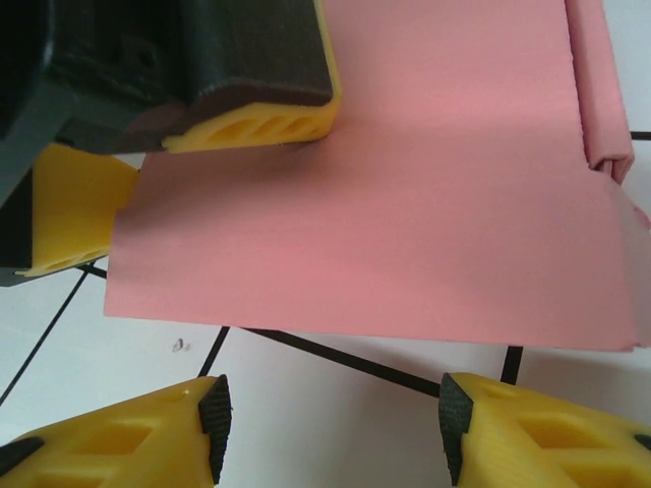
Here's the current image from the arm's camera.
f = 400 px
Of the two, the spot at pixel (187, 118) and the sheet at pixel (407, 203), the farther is the sheet at pixel (407, 203).
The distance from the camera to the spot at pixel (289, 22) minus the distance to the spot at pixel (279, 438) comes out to -4.6 cm.
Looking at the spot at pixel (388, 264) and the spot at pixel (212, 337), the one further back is the spot at pixel (212, 337).
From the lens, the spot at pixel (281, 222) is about 11.5 cm away.
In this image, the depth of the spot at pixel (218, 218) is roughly 12.5 cm.
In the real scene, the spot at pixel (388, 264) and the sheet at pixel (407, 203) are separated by 1.7 cm, point to point.
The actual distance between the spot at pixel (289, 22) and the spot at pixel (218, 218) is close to 6.2 cm.
